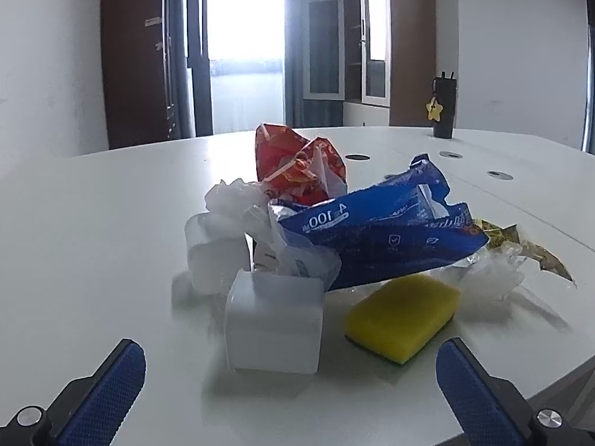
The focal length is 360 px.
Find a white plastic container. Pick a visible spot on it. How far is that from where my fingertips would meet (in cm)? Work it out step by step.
Where the fingertips would meet: pixel (289, 337), depth ≈ 13.1 cm
White plastic container: pixel (274, 315), depth ≈ 21.1 cm
Ahead = object depth - fingertip depth = 21.1 - 13.1 = 8.0 cm
Right of the fingertips ≈ -0.9 cm
Down from the fingertips ≈ 0.8 cm
Total distance = sqrt(ahead^2 + right^2 + down^2) = sqrt(8.0^2 + (-0.9)^2 + 0.8^2) = 8.1 cm
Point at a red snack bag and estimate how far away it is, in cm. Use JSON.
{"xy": [303, 170], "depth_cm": 28.7}
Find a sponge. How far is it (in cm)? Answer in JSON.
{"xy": [400, 315], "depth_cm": 24.7}
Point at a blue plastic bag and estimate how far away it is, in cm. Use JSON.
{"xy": [394, 229], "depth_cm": 23.4}
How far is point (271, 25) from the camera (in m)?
2.991
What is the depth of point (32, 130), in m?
1.096
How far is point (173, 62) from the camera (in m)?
2.626
